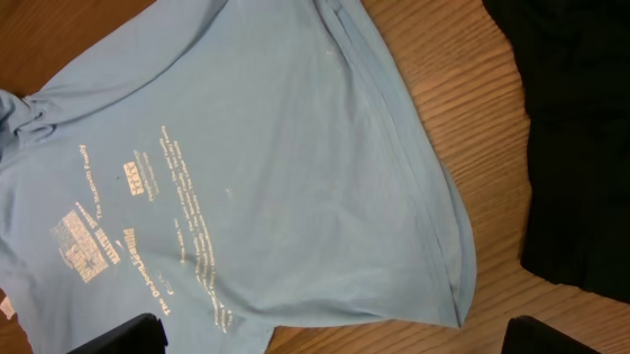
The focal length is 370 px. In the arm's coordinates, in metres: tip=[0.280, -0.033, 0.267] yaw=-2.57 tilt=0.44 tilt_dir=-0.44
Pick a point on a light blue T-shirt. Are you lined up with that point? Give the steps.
Light blue T-shirt: at (218, 194)
Spot straight below the gripper: (401, 219)
Gap right in the image ≈ -0.208 m
Gap up in the image ≈ 0.021 m
Image right, in the arm's axes = (cos(yaw), sin(yaw)) = (cos(-2.57), sin(-2.57)) = (-0.841, -0.541)
Image up, in the arm's axes = (-sin(yaw), cos(yaw)) = (0.541, -0.841)
Move = gap right × image right + gap up × image up = -0.208 × (-0.841, -0.541) + 0.021 × (0.541, -0.841) = (0.186, 0.095) m
Goal = tip + move = (0.280, -0.033) + (0.186, 0.095) = (0.466, 0.062) m
Distance to move = √(0.186² + 0.095²) = 0.209 m
Lined up (within 0.02 m)? 0.209 ≥ 0.02, so no
